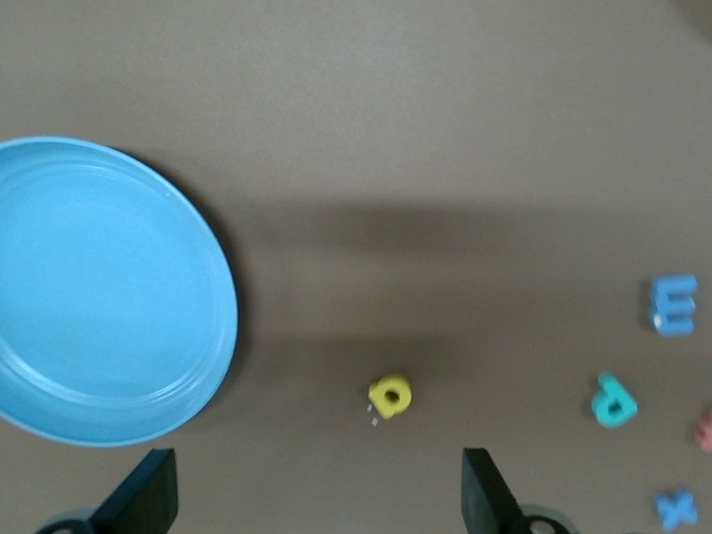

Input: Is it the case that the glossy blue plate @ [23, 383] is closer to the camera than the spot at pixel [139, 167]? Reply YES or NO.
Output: NO
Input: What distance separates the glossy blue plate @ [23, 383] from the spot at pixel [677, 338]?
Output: 43.1 centimeters
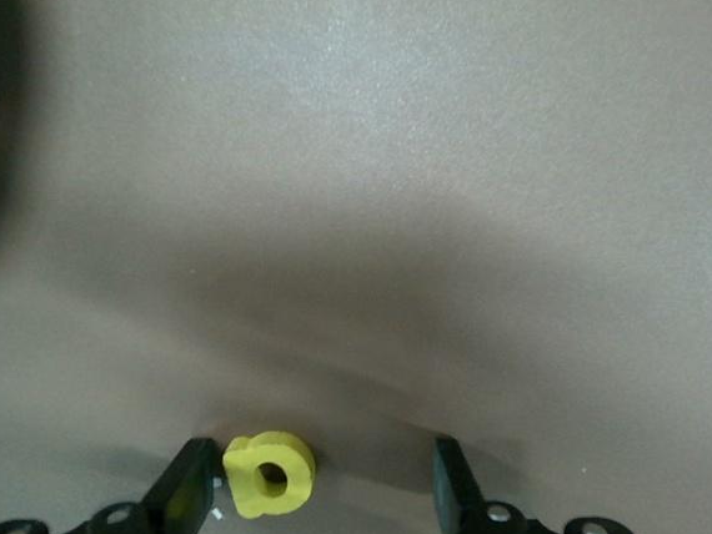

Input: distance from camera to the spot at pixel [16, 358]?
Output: 14.0 centimeters
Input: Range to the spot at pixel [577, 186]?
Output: 13.0 centimeters
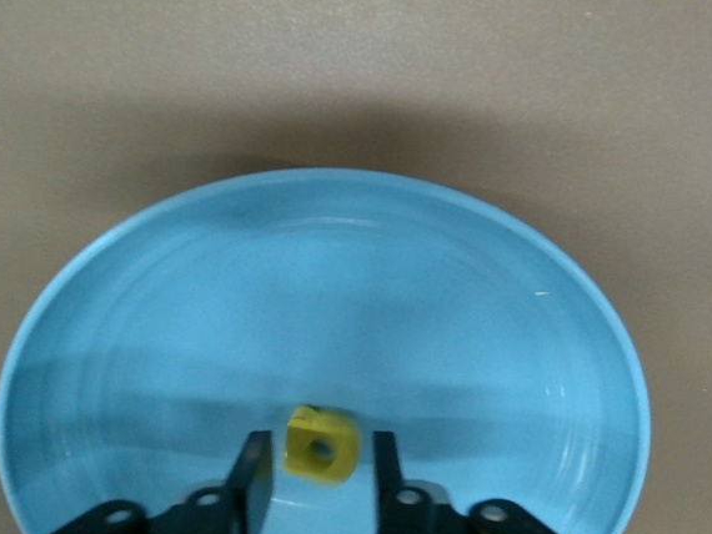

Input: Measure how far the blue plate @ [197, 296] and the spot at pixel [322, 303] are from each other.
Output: 3.7 centimeters
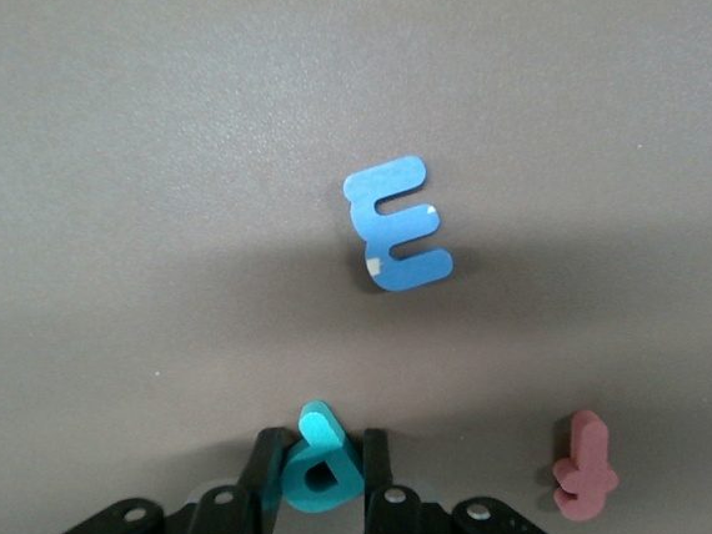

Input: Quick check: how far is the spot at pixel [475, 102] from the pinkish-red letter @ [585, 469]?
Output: 11.7 centimeters
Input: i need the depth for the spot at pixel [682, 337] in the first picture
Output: 31.1 centimeters
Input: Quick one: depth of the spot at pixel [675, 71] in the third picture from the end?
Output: 12.5 centimeters
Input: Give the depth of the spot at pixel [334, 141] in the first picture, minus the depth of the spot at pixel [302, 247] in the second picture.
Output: 15.1 centimeters
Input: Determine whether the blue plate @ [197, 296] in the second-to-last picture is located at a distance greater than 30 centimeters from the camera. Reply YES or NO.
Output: NO
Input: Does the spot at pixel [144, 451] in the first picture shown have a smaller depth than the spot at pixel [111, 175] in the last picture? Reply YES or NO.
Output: NO
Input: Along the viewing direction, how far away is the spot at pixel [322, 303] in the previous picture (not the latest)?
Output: 14.6 centimeters
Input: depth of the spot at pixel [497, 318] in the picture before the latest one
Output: 14.6 centimeters
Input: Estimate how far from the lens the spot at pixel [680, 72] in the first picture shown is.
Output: 27.1 centimeters
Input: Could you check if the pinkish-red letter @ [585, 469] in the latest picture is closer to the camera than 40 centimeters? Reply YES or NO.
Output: YES
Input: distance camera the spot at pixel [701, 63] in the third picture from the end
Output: 12.4 centimeters
